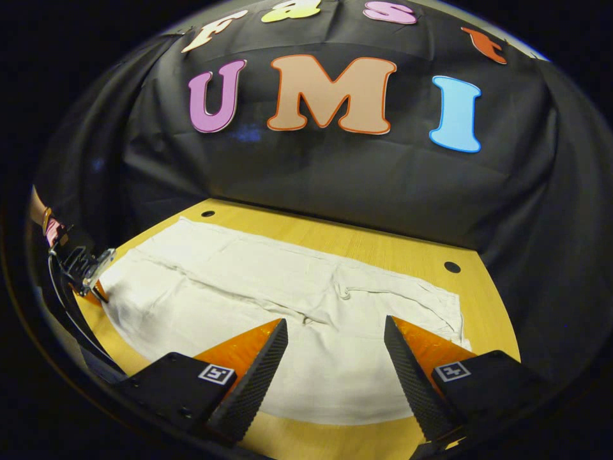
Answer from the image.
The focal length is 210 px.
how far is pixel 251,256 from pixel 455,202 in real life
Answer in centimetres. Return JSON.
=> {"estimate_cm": 62.0}
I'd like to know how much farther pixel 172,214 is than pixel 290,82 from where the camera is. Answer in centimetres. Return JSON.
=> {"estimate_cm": 40.3}
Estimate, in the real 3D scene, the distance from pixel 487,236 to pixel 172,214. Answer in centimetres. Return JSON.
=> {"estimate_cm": 135.5}
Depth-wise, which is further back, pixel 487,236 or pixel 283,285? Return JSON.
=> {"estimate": "pixel 487,236"}
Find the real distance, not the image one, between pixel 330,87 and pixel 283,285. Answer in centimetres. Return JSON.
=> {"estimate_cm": 61.3}
